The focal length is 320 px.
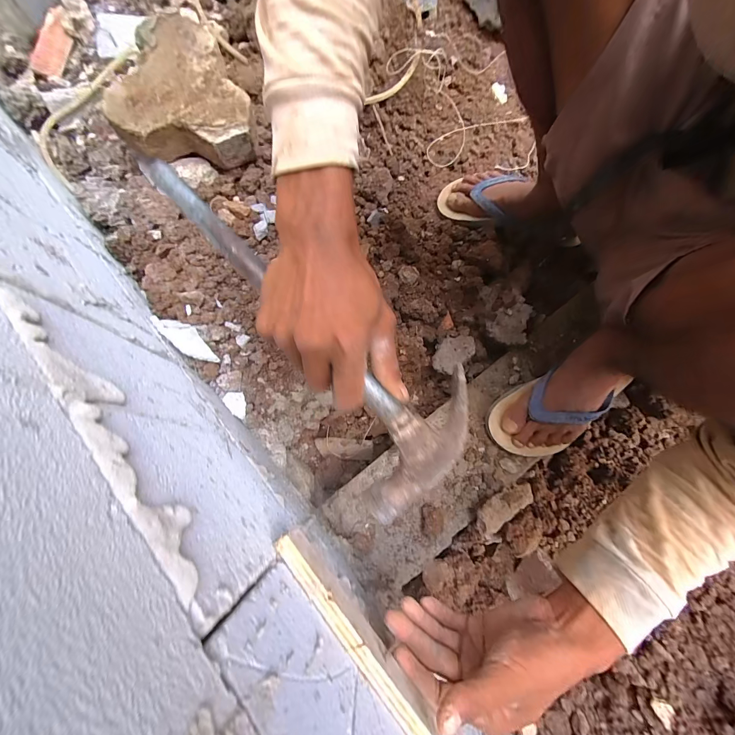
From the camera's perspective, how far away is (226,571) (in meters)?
0.173

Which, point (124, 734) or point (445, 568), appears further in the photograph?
point (445, 568)

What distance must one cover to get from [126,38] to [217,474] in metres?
0.847

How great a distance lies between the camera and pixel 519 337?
0.519 meters

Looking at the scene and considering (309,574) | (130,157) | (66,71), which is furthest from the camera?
(66,71)

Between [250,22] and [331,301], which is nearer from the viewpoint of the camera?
[331,301]

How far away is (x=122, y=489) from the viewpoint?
147 millimetres

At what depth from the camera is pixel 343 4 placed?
0.628 feet

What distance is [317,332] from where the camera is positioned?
197 mm

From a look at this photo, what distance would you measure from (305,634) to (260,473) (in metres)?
0.170

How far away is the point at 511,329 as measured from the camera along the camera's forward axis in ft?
1.703

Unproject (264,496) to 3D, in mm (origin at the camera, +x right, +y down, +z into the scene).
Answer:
(-99, 123, 305)

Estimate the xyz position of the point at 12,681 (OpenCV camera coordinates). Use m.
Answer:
(-0.083, 0.073, 0.074)

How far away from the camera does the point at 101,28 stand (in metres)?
0.597

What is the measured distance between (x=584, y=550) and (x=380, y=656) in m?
0.211

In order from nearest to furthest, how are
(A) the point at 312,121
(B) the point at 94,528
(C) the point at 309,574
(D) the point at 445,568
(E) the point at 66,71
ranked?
1. (B) the point at 94,528
2. (A) the point at 312,121
3. (C) the point at 309,574
4. (D) the point at 445,568
5. (E) the point at 66,71

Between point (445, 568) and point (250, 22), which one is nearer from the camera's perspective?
point (445, 568)

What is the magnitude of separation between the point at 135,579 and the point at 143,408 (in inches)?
5.24

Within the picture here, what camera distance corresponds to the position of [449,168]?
646 mm

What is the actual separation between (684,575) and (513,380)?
29.5 centimetres

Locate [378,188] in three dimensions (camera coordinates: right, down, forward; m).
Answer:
(0.018, -0.313, 0.558)

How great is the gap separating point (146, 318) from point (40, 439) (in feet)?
0.998

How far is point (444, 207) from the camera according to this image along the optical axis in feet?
1.979
